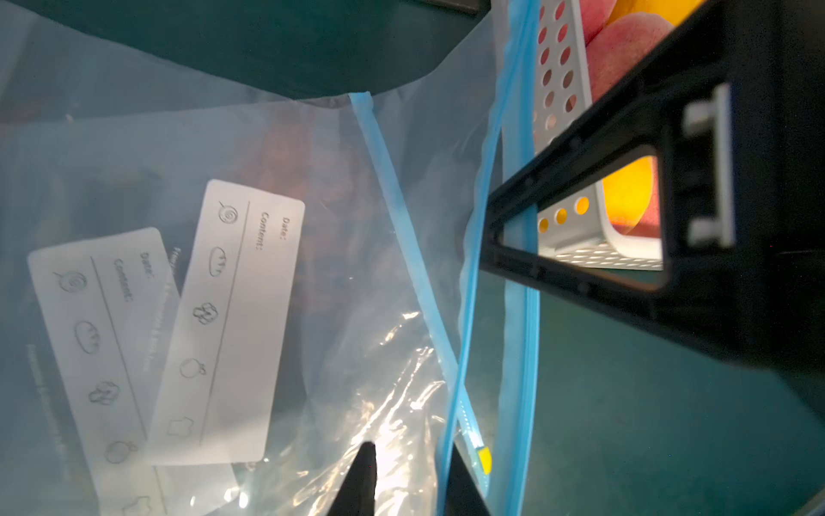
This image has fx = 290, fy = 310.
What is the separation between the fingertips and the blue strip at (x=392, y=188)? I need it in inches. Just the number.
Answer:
5.7
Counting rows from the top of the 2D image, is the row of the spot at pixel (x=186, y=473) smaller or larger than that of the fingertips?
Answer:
larger
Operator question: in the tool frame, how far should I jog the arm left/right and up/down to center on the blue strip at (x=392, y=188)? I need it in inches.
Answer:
0.4 to the left, then 2.0 up
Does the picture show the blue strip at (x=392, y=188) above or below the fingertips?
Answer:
above
